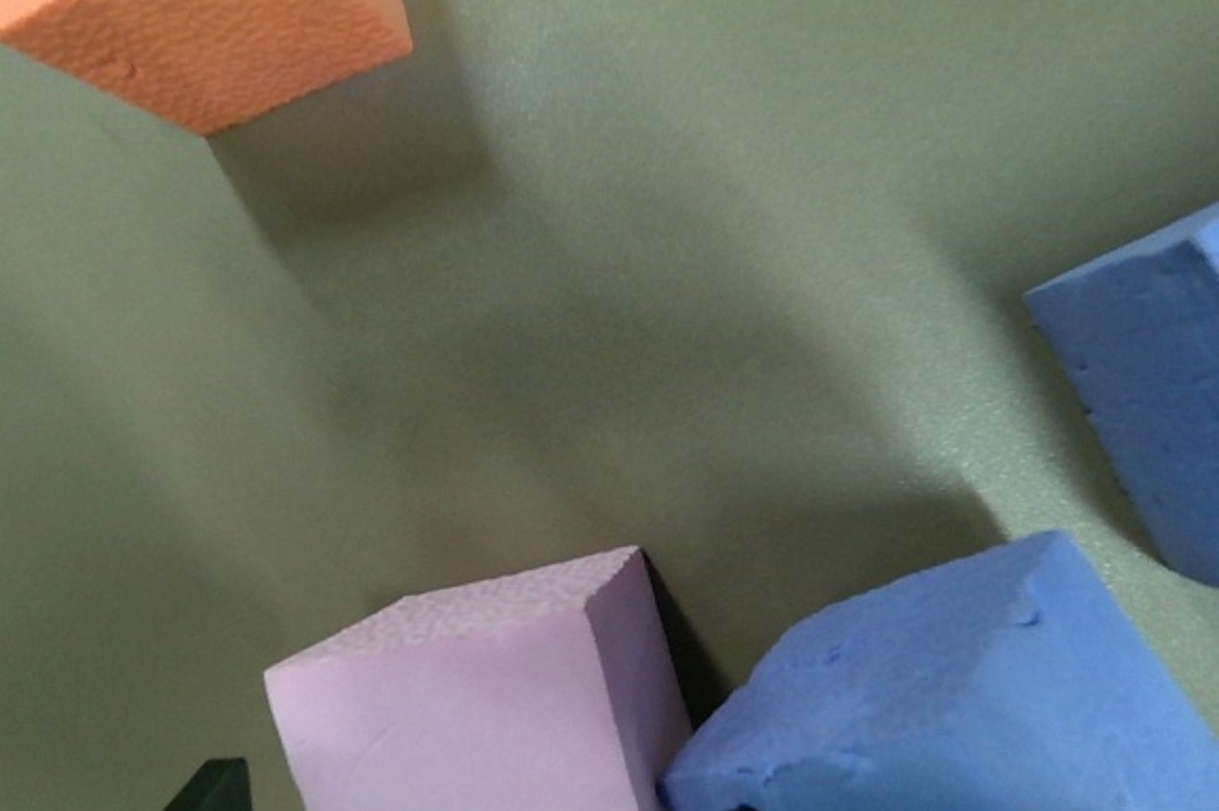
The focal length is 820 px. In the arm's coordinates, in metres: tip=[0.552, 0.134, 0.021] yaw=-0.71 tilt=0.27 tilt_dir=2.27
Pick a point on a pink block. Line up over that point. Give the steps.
Pink block: pixel (501, 786)
Going straight down, the gripper lands at: (494, 769)
Error right in the picture ≈ 0.012 m
Error up in the picture ≈ 0.013 m, ignoring height (the point only appears below the landing spot because of the viewpoint)
Picture right, in the arm's axes = (cos(yaw), sin(yaw)) = (cos(-0.71), sin(-0.71)) = (0.758, -0.652)
Picture up, in the arm's axes = (-sin(yaw), cos(yaw)) = (0.652, 0.758)
Move = error right * picture right + error up * picture up = 0.012 * (0.758, -0.652) + 0.013 * (0.652, 0.758) = (0.018, 0.002) m
New position = tip + move = (0.552, 0.134) + (0.018, 0.002) = (0.570, 0.136) m
Length of the move = sqrt(0.018^2 + 0.002^2) = 0.018 m
Lined up before the move (within 0.02 m)? 0.018 < 0.02, so yes
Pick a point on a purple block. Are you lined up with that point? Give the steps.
Purple block: pixel (924, 723)
Going straight down, the gripper lands at: (494, 769)
Error right in the picture ≈ 0.071 m
Error up in the picture ≈ 0.032 m
Picture right, in the arm's axes = (cos(yaw), sin(yaw)) = (cos(-0.71), sin(-0.71)) = (0.758, -0.652)
Picture up, in the arm's axes = (-sin(yaw), cos(yaw)) = (0.652, 0.758)
Move = error right * picture right + error up * picture up = 0.071 * (0.758, -0.652) + 0.032 * (0.652, 0.758) = (0.075, -0.022) m
New position = tip + move = (0.552, 0.134) + (0.075, -0.022) = (0.627, 0.112) m
Length of the move = sqrt(0.075^2 + (-0.022)^2) = 0.078 m
Lined up (within 0.02 m)? 0.078 >= 0.02, so no
